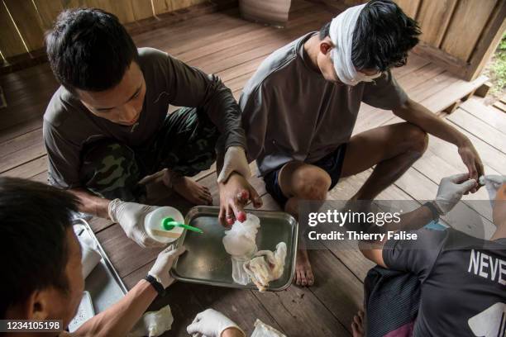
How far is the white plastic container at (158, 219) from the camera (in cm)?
107.5
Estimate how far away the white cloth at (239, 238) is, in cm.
122.0
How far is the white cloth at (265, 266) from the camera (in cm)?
118.6
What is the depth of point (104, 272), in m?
1.283
